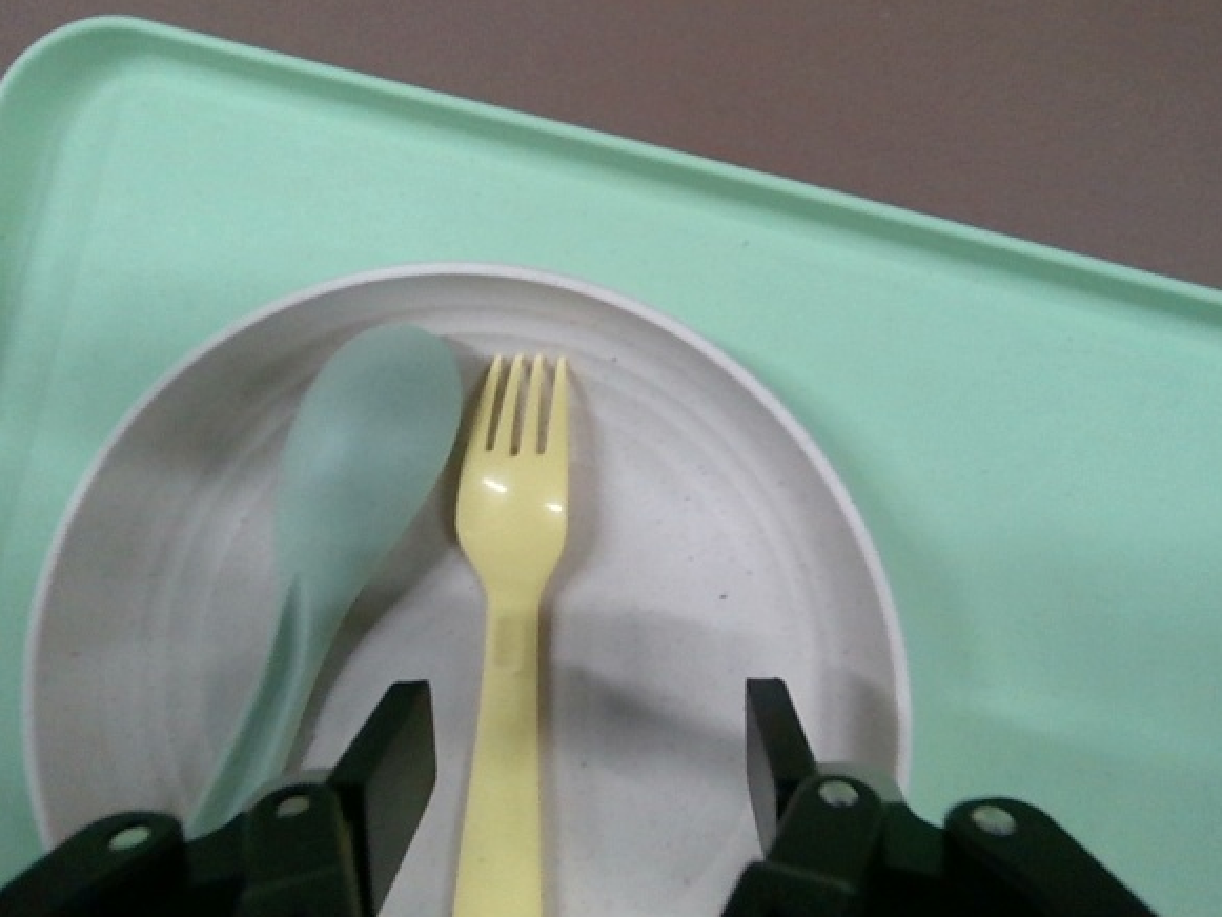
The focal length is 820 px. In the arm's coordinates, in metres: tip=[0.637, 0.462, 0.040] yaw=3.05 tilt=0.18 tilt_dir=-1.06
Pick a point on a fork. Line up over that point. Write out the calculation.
Fork: pixel (510, 606)
Where the gripper would land: (611, 668)
Gap right in the picture ≈ -0.024 m
Gap up in the picture ≈ 0.017 m
Picture right, in the arm's axes = (cos(yaw), sin(yaw)) = (cos(3.05), sin(3.05)) = (-0.996, 0.091)
Picture up, in the arm's axes = (-sin(yaw), cos(yaw)) = (-0.091, -0.996)
Move = gap right × picture right + gap up × picture up = -0.024 × (-0.996, 0.091) + 0.017 × (-0.091, -0.996) = (0.022, -0.019) m
New position = tip + move = (0.637, 0.462) + (0.022, -0.019) = (0.659, 0.443) m
Length of the move = √(0.022² + (-0.019)²) = 0.029 m
Already lined up (within 0.02 m)? 0.029 ≥ 0.02, so no
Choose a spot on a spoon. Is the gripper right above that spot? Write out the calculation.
Spoon: pixel (343, 524)
Where the gripper would land: (611, 668)
Gap right in the picture ≈ -0.057 m
Gap up in the picture ≈ 0.038 m
Picture right, in the arm's axes = (cos(yaw), sin(yaw)) = (cos(3.05), sin(3.05)) = (-0.996, 0.091)
Picture up, in the arm's axes = (-sin(yaw), cos(yaw)) = (-0.091, -0.996)
Move = gap right × picture right + gap up × picture up = -0.057 × (-0.996, 0.091) + 0.038 × (-0.091, -0.996) = (0.053, -0.043) m
New position = tip + move = (0.637, 0.462) + (0.053, -0.043) = (0.690, 0.419) m
Length of the move = √(0.053² + (-0.043)²) = 0.068 m
Lined up (within 0.02 m)? 0.068 ≥ 0.02, so no
